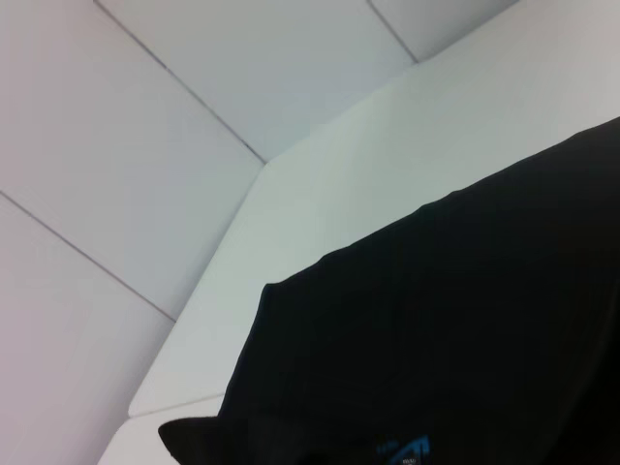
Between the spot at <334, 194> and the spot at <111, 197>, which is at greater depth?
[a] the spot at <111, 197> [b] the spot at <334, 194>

[a] the spot at <111, 197>

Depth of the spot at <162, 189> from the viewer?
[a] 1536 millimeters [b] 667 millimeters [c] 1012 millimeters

[c] 1012 millimeters

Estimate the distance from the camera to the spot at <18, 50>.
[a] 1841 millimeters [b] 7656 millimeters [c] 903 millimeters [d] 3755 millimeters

[c] 903 millimeters

